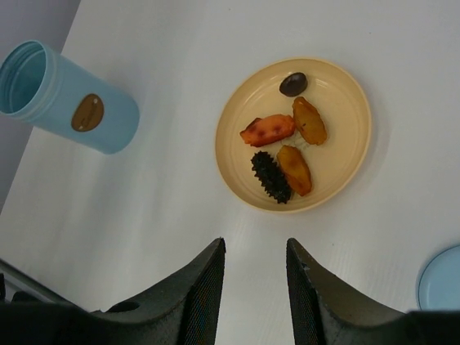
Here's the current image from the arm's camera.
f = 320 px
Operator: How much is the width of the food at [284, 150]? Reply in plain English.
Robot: roughly 1.1 inches
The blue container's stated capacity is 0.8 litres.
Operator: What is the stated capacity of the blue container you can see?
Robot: 0.8 litres
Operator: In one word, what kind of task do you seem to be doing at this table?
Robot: Serving
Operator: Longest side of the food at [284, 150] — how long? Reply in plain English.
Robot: About 2.6 inches, I think.
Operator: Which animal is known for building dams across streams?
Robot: The beaver
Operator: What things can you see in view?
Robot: Yellowish plate, food-like items, blue container, blue round object, table, gripper fingers
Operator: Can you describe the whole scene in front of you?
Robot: A pale table is seen from above, with several food-like items gathered on a round dish. A blue cup-like container lies toward the upper left, and part of a blue round object shows at the right edge. The dark fingers of my gripper reach in from the bottom.
